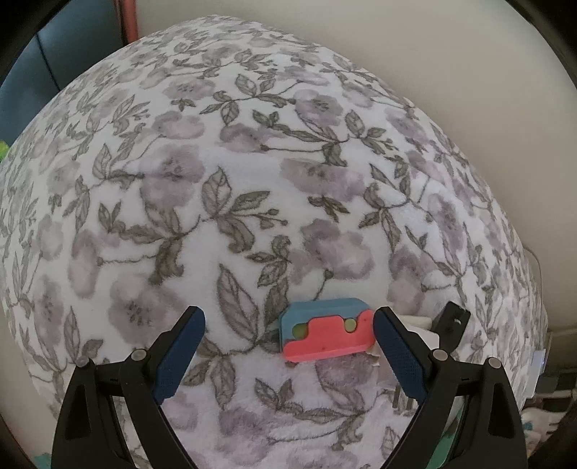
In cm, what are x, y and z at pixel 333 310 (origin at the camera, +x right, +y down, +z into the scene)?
(3.3, 4.4, 15.1)

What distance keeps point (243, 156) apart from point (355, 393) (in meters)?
0.22

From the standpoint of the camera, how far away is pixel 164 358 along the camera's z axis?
6.6cm

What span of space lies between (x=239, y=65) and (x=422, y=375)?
381 mm

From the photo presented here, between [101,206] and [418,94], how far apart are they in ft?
1.62

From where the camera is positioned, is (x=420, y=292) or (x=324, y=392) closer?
(x=324, y=392)

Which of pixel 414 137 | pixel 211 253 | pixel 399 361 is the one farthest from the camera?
pixel 414 137

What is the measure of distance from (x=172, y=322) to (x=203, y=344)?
2.9 centimetres

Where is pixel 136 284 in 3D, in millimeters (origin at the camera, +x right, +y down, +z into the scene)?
(-120, 29, 145)

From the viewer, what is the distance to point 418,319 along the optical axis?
14.8 centimetres

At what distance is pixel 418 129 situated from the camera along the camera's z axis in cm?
26.0

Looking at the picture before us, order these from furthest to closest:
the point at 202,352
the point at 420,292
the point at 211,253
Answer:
the point at 420,292, the point at 211,253, the point at 202,352

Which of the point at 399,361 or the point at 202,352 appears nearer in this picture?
the point at 399,361

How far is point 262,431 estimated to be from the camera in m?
0.13

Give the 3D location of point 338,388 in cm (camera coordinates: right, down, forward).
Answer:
(4.2, 11.4, 15.2)

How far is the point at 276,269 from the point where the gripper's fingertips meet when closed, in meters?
0.04

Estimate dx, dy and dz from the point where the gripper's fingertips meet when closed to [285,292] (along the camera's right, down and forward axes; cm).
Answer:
(-0.1, -0.1, 3.6)

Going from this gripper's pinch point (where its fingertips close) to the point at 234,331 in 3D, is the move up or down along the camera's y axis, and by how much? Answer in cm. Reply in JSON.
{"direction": "down", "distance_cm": 2.6}

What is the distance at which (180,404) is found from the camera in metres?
0.13

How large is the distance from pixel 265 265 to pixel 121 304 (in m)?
0.13

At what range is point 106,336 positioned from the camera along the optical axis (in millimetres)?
127

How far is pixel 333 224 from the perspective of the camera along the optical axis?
18.8 cm

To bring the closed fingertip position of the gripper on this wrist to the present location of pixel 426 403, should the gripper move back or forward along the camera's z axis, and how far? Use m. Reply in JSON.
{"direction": "back", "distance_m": 0.088}

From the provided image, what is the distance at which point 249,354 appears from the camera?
14.8cm

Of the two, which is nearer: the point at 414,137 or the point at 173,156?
the point at 173,156

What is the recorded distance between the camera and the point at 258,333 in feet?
0.51

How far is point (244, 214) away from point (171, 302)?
3.57 inches
